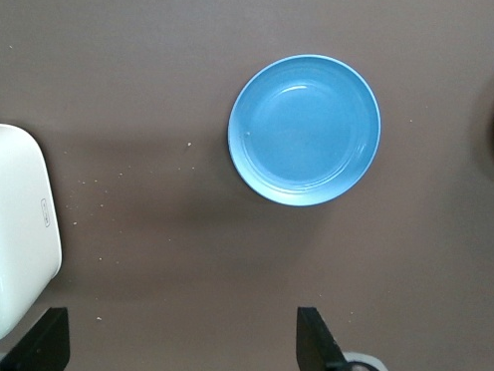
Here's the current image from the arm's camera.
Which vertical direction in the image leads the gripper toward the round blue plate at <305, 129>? up
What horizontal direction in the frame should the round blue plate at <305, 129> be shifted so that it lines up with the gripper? left
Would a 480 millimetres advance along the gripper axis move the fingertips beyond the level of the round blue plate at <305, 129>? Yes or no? yes
